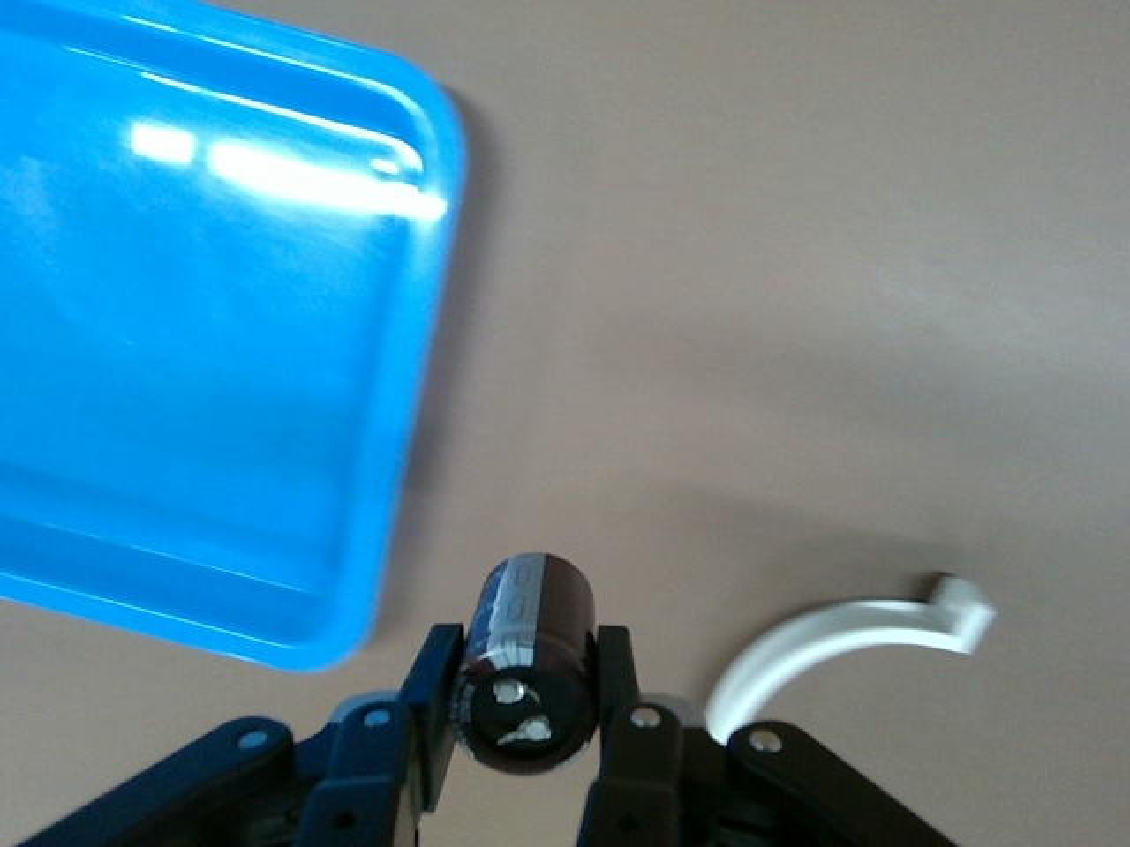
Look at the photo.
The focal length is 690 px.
Suppose the capacitor gets towed away from the white curved clip. Which side of the capacitor is at the front, left or right?
[A] right
[B] left
Answer: [B]
If the white curved clip and the capacitor swapped places, would the white curved clip end up farther left in the picture?
[A] yes
[B] no
Answer: [A]
To focus on the white curved clip instead of the capacitor, should a photographer set the lens farther or nearer?
[A] farther
[B] nearer
Answer: [A]
Suppose a radar at the camera lens pinged once. Would the echo off the white curved clip arrive after the echo off the capacitor?
[A] yes
[B] no
Answer: [A]
